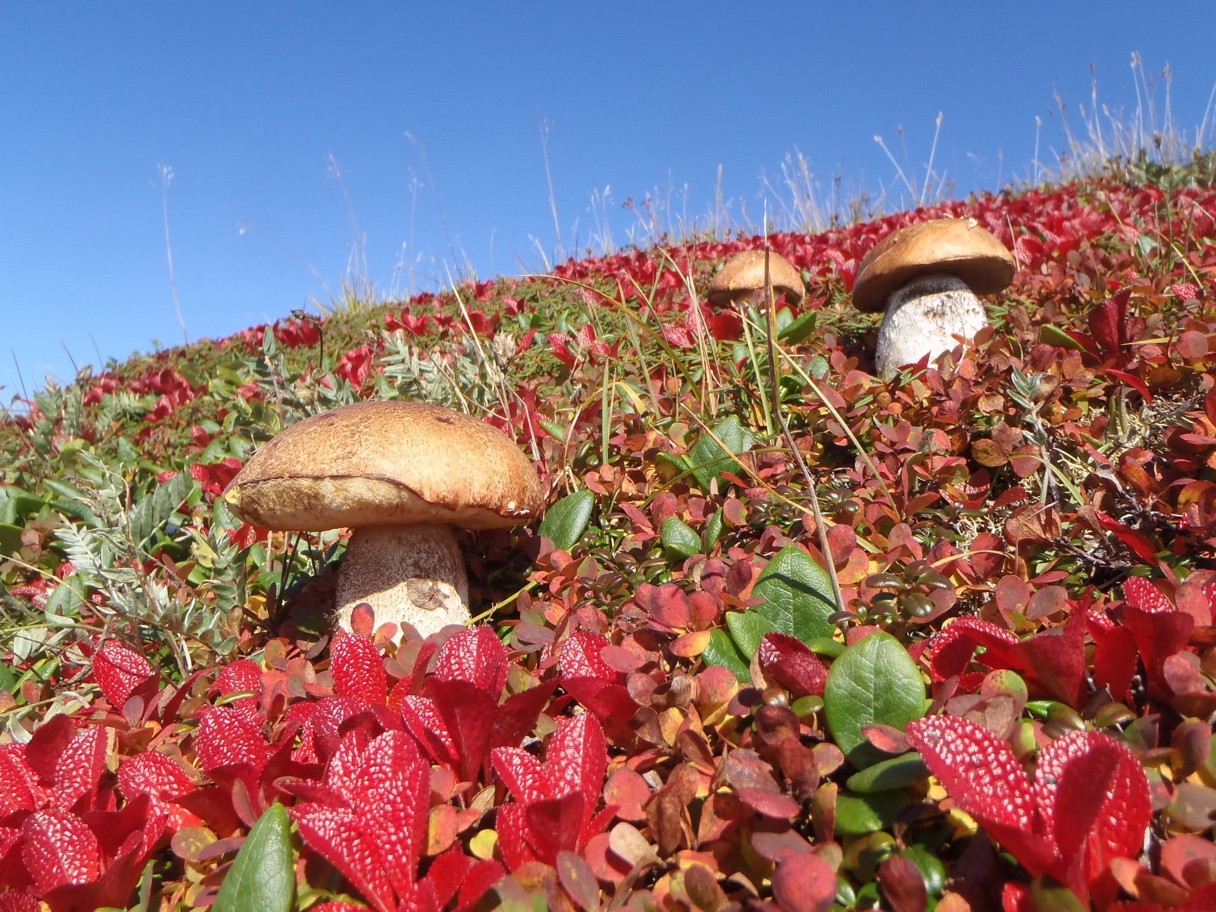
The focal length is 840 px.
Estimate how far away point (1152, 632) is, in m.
0.192
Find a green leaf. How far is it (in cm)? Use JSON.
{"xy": [871, 694], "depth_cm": 19.4}
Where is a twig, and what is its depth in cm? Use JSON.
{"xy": [786, 428], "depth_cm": 25.2}
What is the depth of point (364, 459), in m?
0.272
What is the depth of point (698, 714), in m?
0.220
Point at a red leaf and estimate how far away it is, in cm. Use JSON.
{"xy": [395, 803], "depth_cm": 18.5}
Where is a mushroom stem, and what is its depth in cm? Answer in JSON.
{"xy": [405, 576], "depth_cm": 32.1}
